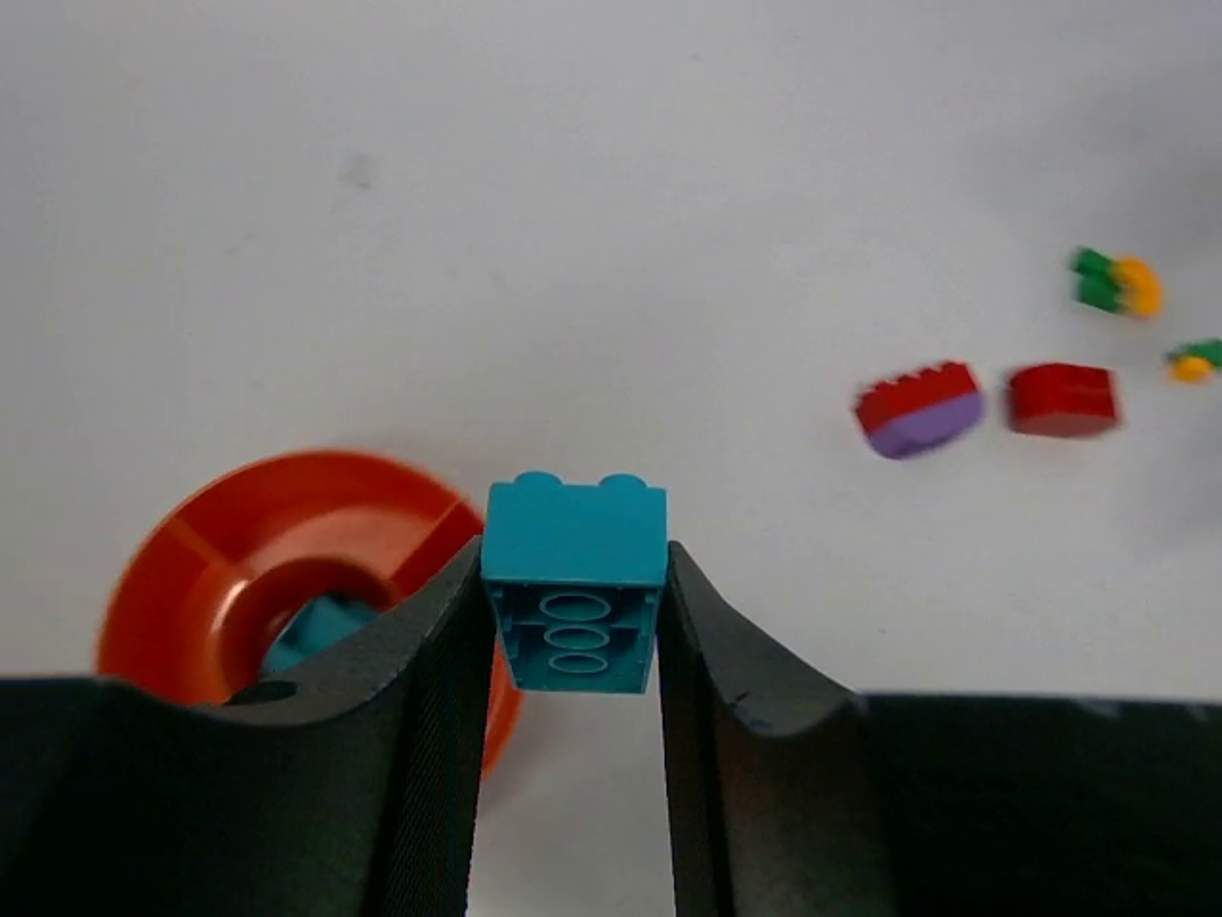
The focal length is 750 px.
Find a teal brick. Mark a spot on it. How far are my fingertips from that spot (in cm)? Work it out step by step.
Where the fingertips would meet: at (578, 552), depth ≈ 14.9 cm
Teal brick: at (575, 583), depth ≈ 12.2 cm
Forward = object depth - fingertip depth = 12.2 - 14.9 = -2.7 cm
Right of the fingertips ≈ 0.1 cm
Down from the fingertips ≈ 0.2 cm
Straight-line distance = √(forward² + right² + down²) = √((-2.7)² + 0.1² + 0.2²) = 2.7 cm
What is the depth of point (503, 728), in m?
0.299
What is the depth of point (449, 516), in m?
0.296
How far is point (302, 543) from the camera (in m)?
0.335
